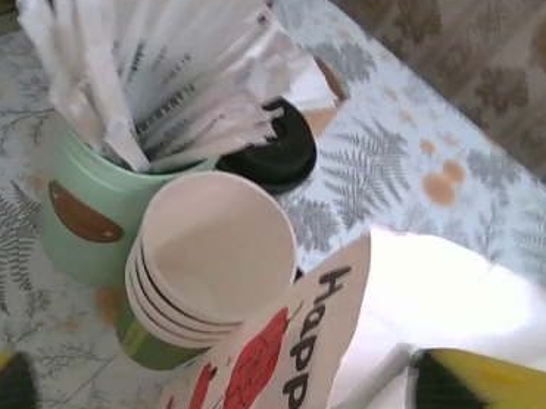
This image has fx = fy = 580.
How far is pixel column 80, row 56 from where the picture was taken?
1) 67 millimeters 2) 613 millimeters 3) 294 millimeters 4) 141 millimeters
3) 294 millimeters
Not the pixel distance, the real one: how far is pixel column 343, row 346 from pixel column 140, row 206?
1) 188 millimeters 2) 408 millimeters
1) 188 millimeters
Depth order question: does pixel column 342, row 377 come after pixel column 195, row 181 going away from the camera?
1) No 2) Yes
1) No
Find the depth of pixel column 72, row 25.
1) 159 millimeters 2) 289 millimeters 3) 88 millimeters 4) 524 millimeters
2) 289 millimeters
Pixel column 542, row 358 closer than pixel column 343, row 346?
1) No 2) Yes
1) No
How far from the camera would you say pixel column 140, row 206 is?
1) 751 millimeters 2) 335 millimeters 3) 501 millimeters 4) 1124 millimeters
2) 335 millimeters
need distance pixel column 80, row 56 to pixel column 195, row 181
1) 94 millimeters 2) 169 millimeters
1) 94 millimeters
